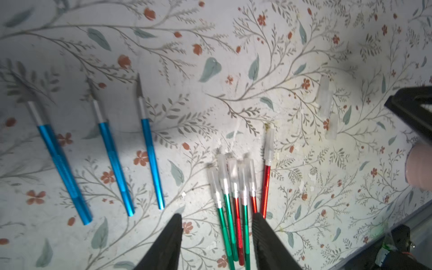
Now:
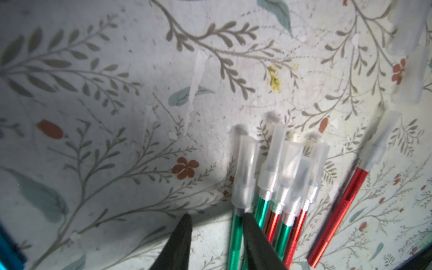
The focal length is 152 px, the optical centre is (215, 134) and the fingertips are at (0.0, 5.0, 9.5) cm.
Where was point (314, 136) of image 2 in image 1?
[287, 154]
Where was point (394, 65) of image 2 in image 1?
[323, 121]
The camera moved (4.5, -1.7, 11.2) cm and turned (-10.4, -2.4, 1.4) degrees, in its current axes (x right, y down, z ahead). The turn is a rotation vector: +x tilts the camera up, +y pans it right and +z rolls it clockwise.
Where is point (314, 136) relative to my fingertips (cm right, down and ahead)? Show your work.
Same point in image 1: (287, 154)
Lens distortion: small
Corrected for the turn = (287, 154) rotated by (10.4, 2.4, -1.4) degrees = (295, 125)
Shift in x = 295 − 314 = -19 px
Pixels from centre = 295 − 215 = 80 px
Depth = (focal length × move right − pixels from centre × move ahead) ÷ shift = (152 × 4.5 − 80 × 11.2) ÷ (-19) = (684 − 896) ÷ (-19) = -212 ÷ (-19) = 11.2 cm
Right of the camera = (x − centre x) × depth ÷ focal length = (314 − 215) × 11.2 ÷ 152 = 7.3 cm
Down from the camera = (y − centre y) × depth ÷ focal length = (136 − 134) × 11.2 ÷ 152 = 0.1 cm
Offset = (right, down, depth) − fingertips = (7.3, 0.1, 11.2) − (0.0, 5.0, 9.5) = (7.3, -4.9, 1.7) cm
If I closed now, would that point be between the fingertips? no
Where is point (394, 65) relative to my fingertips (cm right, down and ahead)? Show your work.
Same point in image 1: (323, 121)
Lens distortion: small
Corrected for the turn = (323, 121) rotated by (10.4, 2.4, -1.4) degrees = (336, 89)
Shift in x = 336 − 394 = -58 px
Pixels from centre = 336 − 215 = 121 px
Depth = (focal length × move right − pixels from centre × move ahead) ÷ shift = (152 × 4.5 − 121 × 11.2) ÷ (-58) = (684 − 1355.2) ÷ (-58) = -671.2 ÷ (-58) = 11.6 cm
Right of the camera ≈ 13.8 cm
Down from the camera ≈ -5.1 cm
Offset = (right, down, depth) − fingertips = (13.8, -5.1, 11.6) − (0.0, 5.0, 9.5) = (13.8, -10.1, 2.1) cm
If I closed now, would that point be between the fingertips? no
